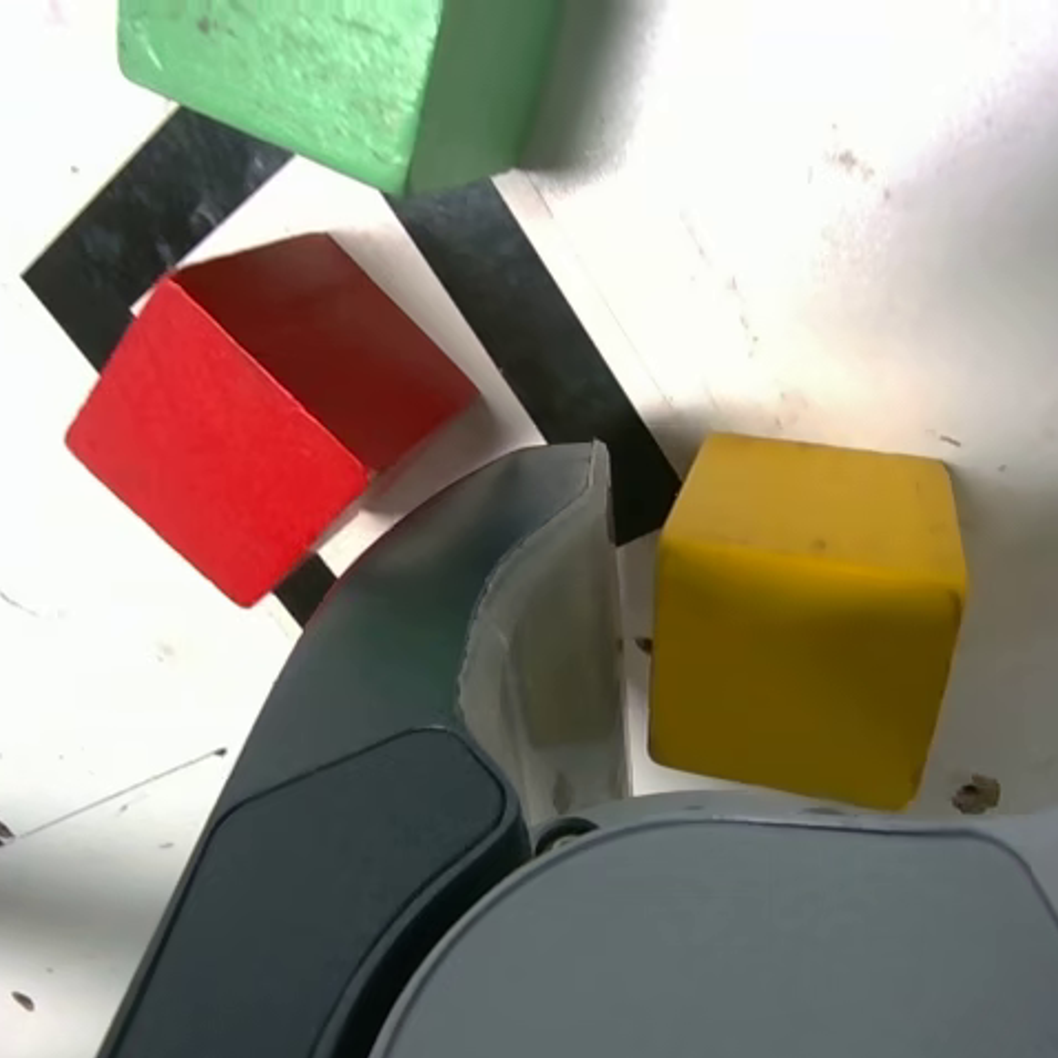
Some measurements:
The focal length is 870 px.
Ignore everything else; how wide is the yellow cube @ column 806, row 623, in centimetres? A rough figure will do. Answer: 4 centimetres
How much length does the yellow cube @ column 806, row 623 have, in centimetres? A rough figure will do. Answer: 5 centimetres
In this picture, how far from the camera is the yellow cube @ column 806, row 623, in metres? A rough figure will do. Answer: 0.11 metres
